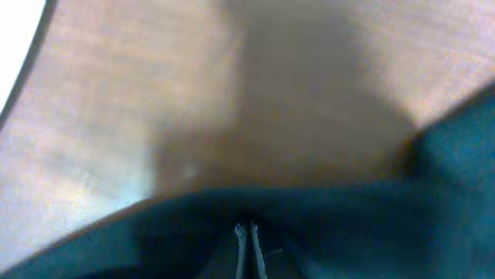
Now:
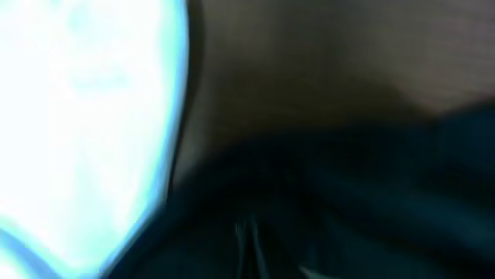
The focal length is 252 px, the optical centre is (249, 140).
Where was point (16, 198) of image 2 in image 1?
out of view
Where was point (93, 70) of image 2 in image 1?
out of view
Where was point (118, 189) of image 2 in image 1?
out of view
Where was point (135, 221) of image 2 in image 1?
out of view
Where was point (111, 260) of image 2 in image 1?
out of view
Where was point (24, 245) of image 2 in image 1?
out of view
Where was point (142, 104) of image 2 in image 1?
out of view
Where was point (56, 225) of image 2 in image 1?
out of view
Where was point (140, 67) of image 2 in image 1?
out of view
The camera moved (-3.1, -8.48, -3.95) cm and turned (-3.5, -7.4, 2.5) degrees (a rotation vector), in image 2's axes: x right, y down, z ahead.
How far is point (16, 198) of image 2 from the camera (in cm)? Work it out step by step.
In image 1: out of view, so can't triangulate
Depth ≈ 12.0 cm
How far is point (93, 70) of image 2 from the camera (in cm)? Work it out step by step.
In image 1: out of view, so can't triangulate
Depth ≈ 11.8 cm
